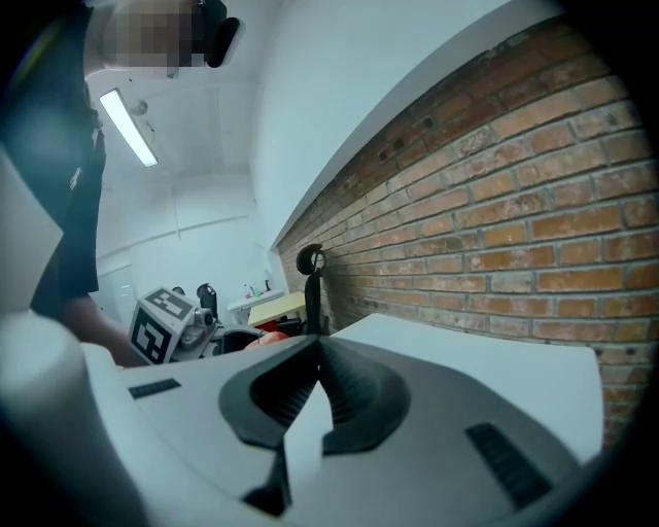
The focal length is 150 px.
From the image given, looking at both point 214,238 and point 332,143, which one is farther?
point 214,238

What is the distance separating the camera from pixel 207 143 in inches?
59.53

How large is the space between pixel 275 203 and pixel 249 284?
1.421 metres

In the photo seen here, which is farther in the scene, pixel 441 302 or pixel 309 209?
pixel 309 209

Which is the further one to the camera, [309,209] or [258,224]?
[258,224]

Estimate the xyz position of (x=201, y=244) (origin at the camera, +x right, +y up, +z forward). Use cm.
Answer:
(-182.1, 26.8, 191.9)

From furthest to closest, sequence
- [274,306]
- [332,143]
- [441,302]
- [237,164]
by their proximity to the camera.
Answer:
[237,164] > [274,306] > [332,143] > [441,302]

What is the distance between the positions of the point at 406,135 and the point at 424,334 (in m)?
0.611

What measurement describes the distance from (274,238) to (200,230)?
4.426ft

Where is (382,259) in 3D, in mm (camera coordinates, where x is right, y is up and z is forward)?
(220, 11, 585)

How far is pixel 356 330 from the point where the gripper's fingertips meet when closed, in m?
0.542

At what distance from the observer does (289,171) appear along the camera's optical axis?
2.707 feet

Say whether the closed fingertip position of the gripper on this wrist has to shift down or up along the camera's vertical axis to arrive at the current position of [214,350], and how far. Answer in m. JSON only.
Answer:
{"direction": "down", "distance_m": 0.062}

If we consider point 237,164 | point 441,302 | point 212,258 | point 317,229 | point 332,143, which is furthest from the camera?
point 237,164

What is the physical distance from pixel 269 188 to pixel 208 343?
1.463m

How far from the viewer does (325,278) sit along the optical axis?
1068 mm

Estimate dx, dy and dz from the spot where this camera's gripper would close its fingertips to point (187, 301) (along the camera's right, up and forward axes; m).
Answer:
(-0.184, 0.000, 0.065)

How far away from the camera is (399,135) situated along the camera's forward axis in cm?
37.1

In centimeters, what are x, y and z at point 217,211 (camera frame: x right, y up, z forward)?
(-165.5, 78.6, 204.8)

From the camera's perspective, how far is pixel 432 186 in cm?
34.9

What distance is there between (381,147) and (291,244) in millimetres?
1272

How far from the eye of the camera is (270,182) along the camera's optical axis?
4.109ft

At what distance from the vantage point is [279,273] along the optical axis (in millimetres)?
2328

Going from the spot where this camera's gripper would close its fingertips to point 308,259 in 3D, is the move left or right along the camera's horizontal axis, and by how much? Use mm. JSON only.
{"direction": "left", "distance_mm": 83}

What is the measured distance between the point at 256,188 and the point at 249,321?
1724mm

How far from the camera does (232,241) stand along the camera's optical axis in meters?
2.116

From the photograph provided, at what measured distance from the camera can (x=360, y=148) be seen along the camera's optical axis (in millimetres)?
466
